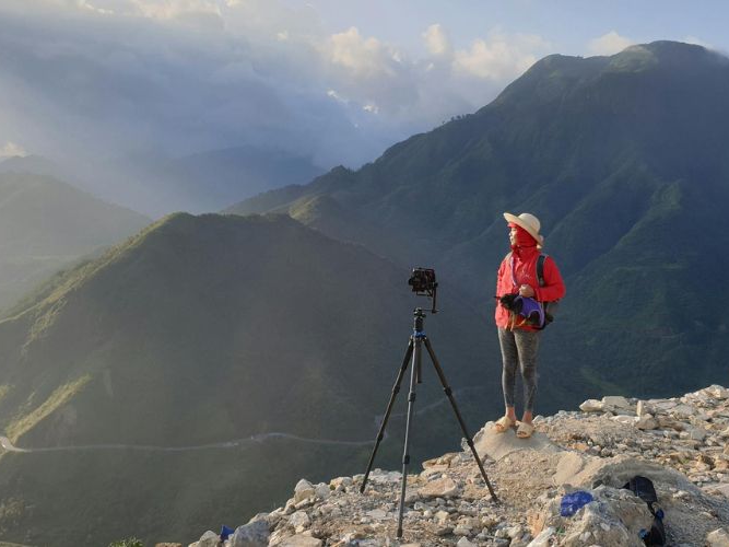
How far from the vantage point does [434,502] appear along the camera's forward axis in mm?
6906

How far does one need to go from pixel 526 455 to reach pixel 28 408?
252 feet

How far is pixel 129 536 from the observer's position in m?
50.8

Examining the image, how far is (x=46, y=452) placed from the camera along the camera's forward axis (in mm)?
61750

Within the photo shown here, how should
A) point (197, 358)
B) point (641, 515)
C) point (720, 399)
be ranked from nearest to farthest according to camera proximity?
point (641, 515)
point (720, 399)
point (197, 358)

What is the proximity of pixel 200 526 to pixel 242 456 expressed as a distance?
11191mm

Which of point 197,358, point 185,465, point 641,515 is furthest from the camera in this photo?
point 197,358

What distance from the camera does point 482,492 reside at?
7.09 meters

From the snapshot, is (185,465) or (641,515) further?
(185,465)

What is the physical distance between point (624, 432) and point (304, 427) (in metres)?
62.9

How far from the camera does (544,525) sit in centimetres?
522

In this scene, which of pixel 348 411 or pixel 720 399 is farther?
pixel 348 411

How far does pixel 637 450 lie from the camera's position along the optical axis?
8706mm

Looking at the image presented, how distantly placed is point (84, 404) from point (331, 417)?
29324 mm

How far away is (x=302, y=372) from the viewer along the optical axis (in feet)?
257

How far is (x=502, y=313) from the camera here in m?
7.96

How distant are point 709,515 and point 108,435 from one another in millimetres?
69652

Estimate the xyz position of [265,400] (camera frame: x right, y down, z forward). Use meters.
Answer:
(-12.93, 16.72, 72.49)

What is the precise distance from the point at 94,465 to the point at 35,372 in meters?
21.2

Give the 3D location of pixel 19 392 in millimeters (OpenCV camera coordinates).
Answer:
(-44043, 15197, 72433)

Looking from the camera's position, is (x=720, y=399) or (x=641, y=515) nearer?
(x=641, y=515)

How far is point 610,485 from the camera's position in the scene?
6342mm

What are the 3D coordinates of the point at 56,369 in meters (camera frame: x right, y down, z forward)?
(-40.45, 12.62, 74.30)
